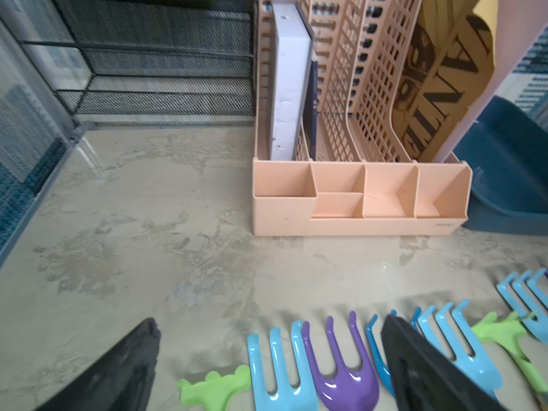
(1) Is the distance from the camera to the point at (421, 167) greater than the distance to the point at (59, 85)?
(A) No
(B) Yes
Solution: (A) No
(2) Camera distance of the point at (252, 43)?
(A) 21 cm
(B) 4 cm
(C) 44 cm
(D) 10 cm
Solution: (C) 44 cm
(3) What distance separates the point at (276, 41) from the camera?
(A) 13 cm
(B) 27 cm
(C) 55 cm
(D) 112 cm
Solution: (B) 27 cm
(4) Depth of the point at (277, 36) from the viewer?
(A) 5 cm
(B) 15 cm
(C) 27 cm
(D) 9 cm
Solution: (C) 27 cm
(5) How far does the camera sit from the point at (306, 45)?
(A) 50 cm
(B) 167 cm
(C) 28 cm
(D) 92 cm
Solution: (C) 28 cm
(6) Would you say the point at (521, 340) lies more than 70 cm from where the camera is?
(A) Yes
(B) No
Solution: (B) No
